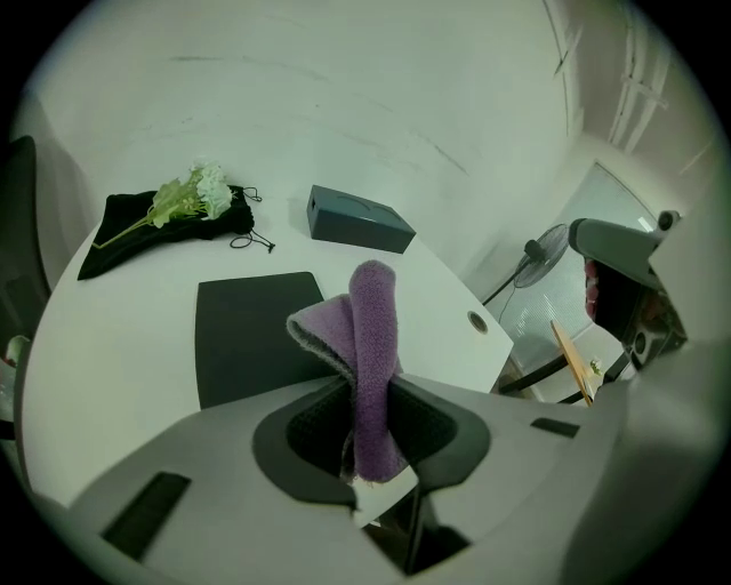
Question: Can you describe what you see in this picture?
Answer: A gripper holds a purple cloth over a white table with a flat black rectangular item, a dark box, and white flowers on a black bag, with a fan off to the right.

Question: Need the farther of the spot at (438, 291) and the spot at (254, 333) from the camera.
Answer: the spot at (438, 291)

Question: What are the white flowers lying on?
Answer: A black drawstring bag

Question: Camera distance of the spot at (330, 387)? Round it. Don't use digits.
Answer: eight centimetres

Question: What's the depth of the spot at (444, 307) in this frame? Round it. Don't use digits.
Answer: thirty-five centimetres

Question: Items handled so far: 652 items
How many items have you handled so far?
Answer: 652 items

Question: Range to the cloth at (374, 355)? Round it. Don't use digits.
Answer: nine centimetres

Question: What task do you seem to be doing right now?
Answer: I seem to be holding a folded purple cloth in my gripper above a white table, perhaps to move it or put it down.

